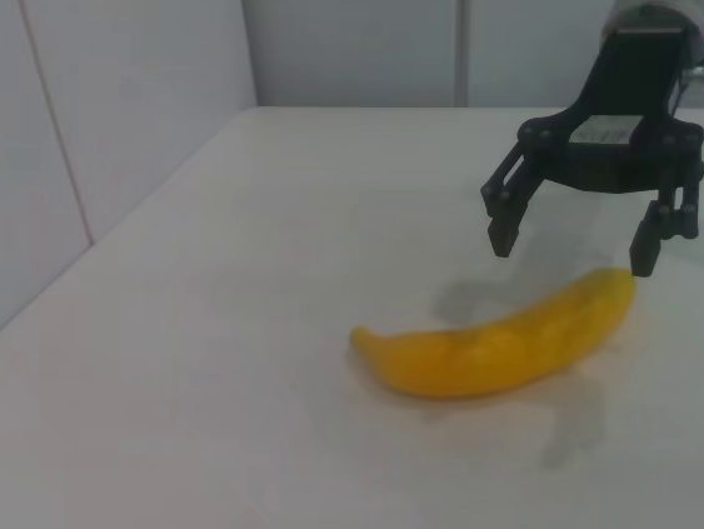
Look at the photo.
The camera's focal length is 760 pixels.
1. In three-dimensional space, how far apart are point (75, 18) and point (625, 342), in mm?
455mm
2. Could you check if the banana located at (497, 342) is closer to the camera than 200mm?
No
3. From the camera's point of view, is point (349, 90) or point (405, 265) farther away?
Point (349, 90)
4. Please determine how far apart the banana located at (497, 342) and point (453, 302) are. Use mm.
95mm
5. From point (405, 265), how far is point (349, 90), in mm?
391mm
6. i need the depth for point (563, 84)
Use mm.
823mm
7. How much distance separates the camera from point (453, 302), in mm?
511mm
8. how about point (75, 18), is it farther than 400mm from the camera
Yes
